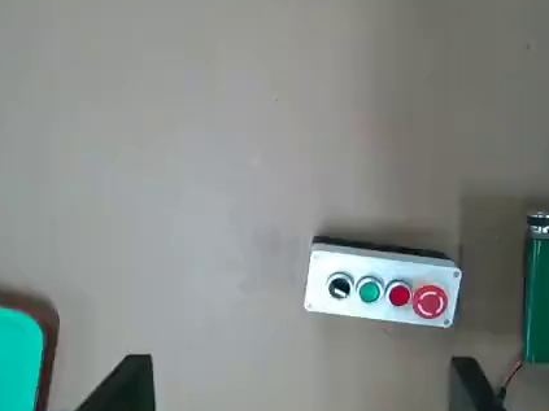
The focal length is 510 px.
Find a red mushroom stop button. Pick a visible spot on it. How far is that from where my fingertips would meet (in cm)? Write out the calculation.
Where the fingertips would meet: at (305, 364), depth ≈ 15.6 cm
Red mushroom stop button: at (428, 301), depth ≈ 54.8 cm
Forward = object depth - fingertip depth = 54.8 - 15.6 = 39.2 cm
Right of the fingertips ≈ 11.4 cm
Down from the fingertips ≈ 5.8 cm
Total distance = sqrt(forward^2 + right^2 + down^2) = sqrt(39.2^2 + 11.4^2 + 5.8^2) = 41.2 cm
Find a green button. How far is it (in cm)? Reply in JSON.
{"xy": [369, 291], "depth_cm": 55.4}
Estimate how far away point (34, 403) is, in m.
0.630
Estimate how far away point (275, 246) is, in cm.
62.1
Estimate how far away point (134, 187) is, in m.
0.603
